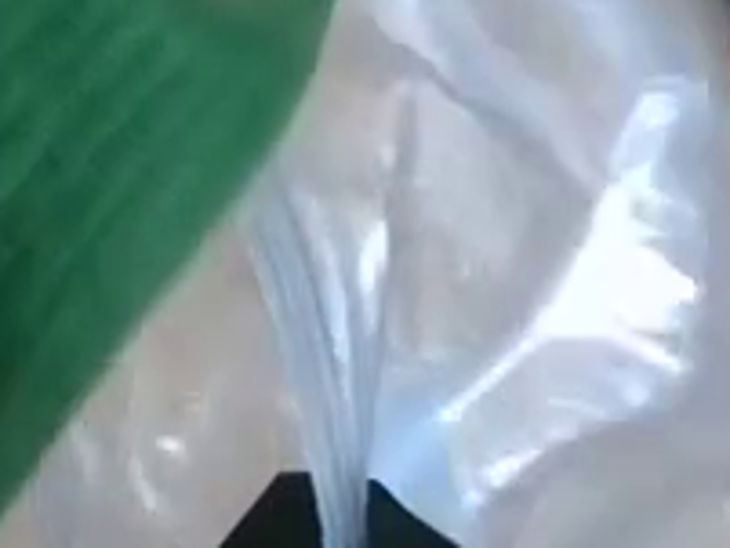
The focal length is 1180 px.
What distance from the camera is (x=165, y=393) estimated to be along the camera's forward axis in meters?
0.325

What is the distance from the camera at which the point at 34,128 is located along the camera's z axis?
0.065m

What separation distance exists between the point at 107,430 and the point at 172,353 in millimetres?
29

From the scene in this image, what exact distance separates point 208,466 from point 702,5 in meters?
0.266

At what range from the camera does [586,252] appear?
39.6 centimetres

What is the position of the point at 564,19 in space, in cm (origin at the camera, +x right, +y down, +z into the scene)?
(6.8, -8.9, 42.9)

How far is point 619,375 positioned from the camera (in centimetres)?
38.6

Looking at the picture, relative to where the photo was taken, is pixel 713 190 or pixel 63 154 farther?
pixel 713 190

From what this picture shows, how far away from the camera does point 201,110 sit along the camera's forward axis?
0.071 metres

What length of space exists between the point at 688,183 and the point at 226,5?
1.217ft

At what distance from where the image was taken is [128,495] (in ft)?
1.023

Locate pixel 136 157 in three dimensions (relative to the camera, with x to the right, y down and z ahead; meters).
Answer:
(-0.013, -0.007, 0.067)

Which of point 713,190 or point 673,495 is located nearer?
point 673,495

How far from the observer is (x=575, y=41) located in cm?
42.8

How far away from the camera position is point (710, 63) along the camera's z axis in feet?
1.484

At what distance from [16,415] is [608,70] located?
0.390 meters

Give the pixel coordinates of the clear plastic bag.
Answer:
(564, 288)
